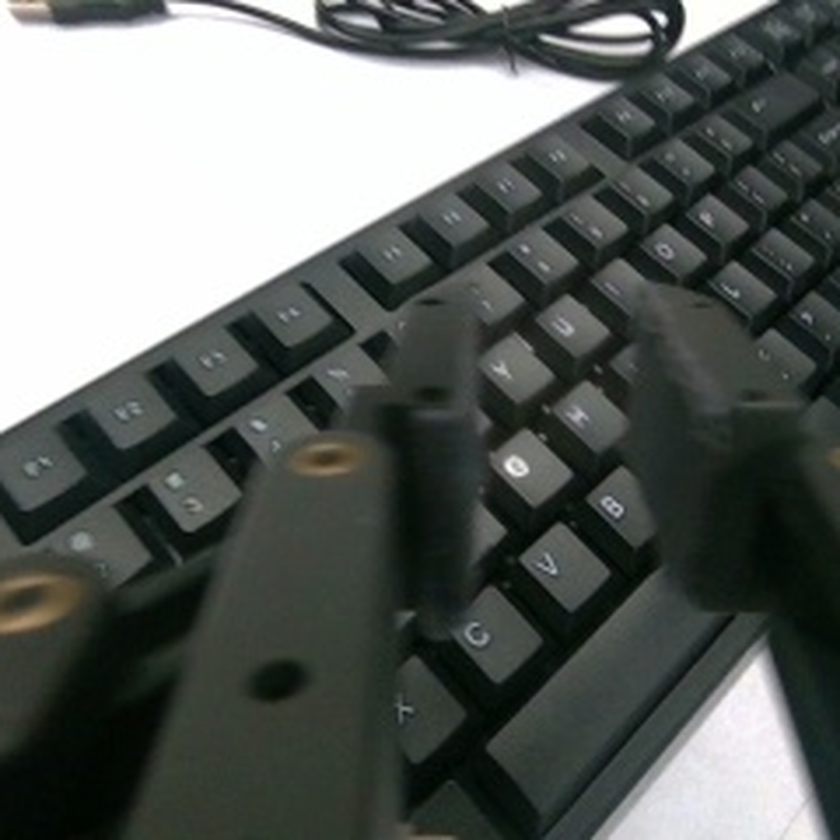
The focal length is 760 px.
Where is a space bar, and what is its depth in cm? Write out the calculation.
Position in the image: (579, 719)
Edges: (563, 665), (631, 731)
Span in the image = √((631 - 563)² + (731 - 665)²) = 95 px
True span ≈ 1.6 cm
Depth = focal length × true span / span in the image = 760 × 1.6 / 95 = 12.8 cm
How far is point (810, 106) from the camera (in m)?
0.232
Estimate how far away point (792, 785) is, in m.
0.148
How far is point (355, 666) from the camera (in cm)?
5.4
